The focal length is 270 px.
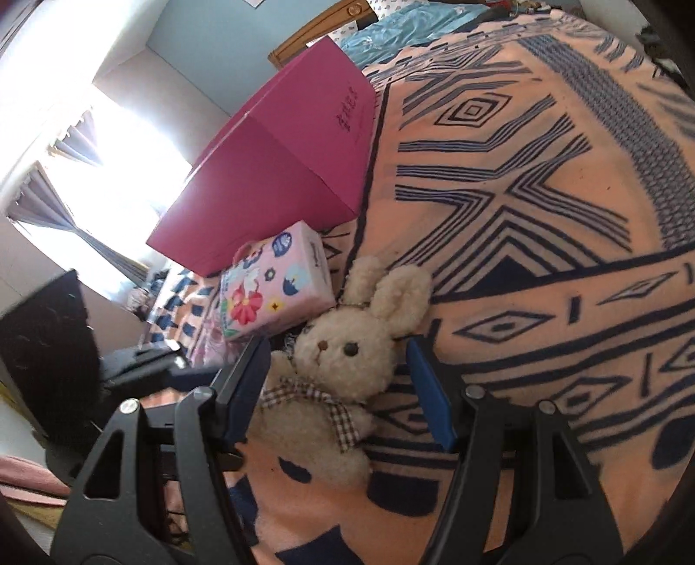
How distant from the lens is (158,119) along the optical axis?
188.9 centimetres

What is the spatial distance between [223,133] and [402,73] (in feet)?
1.03

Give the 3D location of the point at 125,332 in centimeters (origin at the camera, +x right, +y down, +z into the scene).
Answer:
(-167.6, 47.6, 159.0)

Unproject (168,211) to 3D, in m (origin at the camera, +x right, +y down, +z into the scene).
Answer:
(-0.168, -0.061, 0.224)

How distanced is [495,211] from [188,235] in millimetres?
285

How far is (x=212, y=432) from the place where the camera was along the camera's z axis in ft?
0.20

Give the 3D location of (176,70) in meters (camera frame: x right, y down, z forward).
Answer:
(-1.784, -2.253, 1.915)

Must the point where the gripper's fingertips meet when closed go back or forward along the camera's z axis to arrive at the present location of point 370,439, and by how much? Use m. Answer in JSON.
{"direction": "back", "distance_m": 0.022}

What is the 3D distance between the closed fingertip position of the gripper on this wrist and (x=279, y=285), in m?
0.04

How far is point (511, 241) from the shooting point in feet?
0.36

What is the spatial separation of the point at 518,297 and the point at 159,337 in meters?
0.51

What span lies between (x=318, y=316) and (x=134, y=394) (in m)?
0.14

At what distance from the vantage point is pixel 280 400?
0.345ft

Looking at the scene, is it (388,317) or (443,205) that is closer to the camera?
(388,317)

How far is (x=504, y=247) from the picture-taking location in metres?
0.11

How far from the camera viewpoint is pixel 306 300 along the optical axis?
0.428 feet

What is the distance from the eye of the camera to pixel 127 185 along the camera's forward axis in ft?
6.07

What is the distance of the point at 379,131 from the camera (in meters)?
0.24

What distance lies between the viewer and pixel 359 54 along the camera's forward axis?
86.3cm

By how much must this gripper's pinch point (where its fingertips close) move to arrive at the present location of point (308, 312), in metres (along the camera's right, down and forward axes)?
(-0.016, -0.016, 0.008)

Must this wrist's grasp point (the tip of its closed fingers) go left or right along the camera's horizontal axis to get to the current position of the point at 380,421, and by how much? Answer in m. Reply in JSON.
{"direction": "right", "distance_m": 0.019}

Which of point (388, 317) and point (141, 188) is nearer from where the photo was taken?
point (388, 317)

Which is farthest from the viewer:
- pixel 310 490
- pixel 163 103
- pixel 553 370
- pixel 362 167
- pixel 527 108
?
pixel 163 103

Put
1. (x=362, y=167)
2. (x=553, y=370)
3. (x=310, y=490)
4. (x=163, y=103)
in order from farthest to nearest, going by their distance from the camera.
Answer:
(x=163, y=103)
(x=362, y=167)
(x=310, y=490)
(x=553, y=370)

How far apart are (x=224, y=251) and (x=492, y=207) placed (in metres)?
0.26

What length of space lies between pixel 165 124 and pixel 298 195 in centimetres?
282.9

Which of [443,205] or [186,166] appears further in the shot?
[186,166]
